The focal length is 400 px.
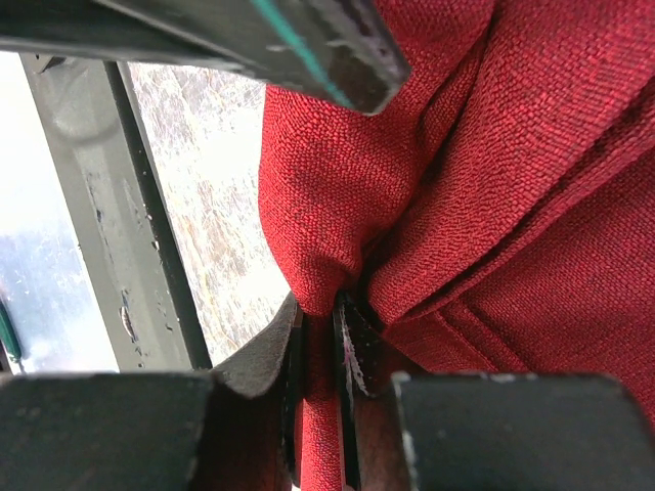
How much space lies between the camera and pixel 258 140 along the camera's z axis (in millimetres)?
167

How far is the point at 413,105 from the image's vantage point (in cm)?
10.0

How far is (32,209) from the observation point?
367 millimetres

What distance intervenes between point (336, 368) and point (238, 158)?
0.104 m

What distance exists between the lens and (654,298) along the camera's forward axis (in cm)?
9.4

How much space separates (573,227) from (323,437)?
9.7 cm

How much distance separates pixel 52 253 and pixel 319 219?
354mm

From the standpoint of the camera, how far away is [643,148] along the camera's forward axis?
0.278 feet

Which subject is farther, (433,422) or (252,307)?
(252,307)

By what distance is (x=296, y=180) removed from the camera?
0.348ft

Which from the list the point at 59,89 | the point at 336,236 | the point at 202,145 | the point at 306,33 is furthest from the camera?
the point at 59,89

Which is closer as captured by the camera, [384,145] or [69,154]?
[384,145]

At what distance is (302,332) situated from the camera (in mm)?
115

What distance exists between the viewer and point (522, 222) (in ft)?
0.332

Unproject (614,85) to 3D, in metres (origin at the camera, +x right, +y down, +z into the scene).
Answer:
(0.060, -0.033, 0.082)

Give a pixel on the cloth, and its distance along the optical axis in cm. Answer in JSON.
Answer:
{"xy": [492, 152], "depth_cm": 9.8}

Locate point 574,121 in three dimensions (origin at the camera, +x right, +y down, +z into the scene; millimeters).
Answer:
(54, -27, 86)

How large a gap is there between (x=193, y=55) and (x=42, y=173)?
1.120ft
